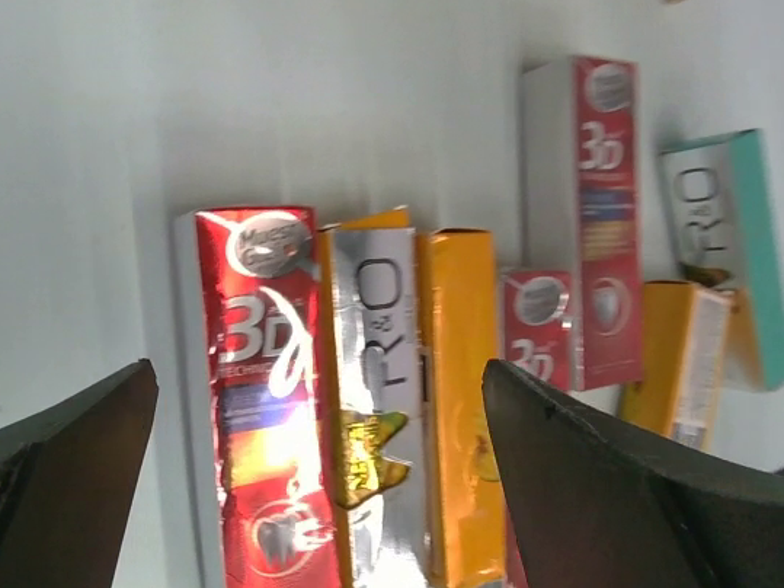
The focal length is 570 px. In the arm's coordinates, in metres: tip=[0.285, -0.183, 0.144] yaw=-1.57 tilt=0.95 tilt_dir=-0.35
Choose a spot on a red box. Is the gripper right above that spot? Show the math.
Red box: at (252, 258)
Spot straight below the gripper: (217, 347)
Gap right in the image: about 0.015 m
Gap up in the image: about 0.037 m
Image right, in the arm's axes = (cos(yaw), sin(yaw)) = (cos(-1.57), sin(-1.57)) = (0.001, -1.000)
Image up, in the arm's axes = (-sin(yaw), cos(yaw)) = (1.000, 0.001)
Move = gap right * image right + gap up * image up = 0.015 * (0.001, -1.000) + 0.037 * (1.000, 0.001) = (0.037, -0.015) m
Target = tip + move = (0.285, -0.183) + (0.037, -0.015) = (0.322, -0.198) m
Distance to move = sqrt(0.037^2 + (-0.015)^2) = 0.040 m
Lined up (within 0.02 m)? 0.040 >= 0.02, so no
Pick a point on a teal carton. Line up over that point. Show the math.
Teal carton: at (714, 178)
Spot straight below the gripper: (217, 347)
Gap right in the image: about 0.351 m
Gap up in the image: about 0.102 m
Image right, in the arm's axes = (cos(yaw), sin(yaw)) = (cos(-1.57), sin(-1.57)) = (0.001, -1.000)
Image up, in the arm's axes = (-sin(yaw), cos(yaw)) = (1.000, 0.001)
Move = gap right * image right + gap up * image up = 0.351 * (0.001, -1.000) + 0.102 * (1.000, 0.001) = (0.102, -0.351) m
Target = tip + move = (0.285, -0.183) + (0.102, -0.351) = (0.387, -0.534) m
Distance to move = sqrt(0.102^2 + (-0.351)^2) = 0.366 m
Lined up before the move (within 0.02 m)? 0.366 >= 0.02, so no
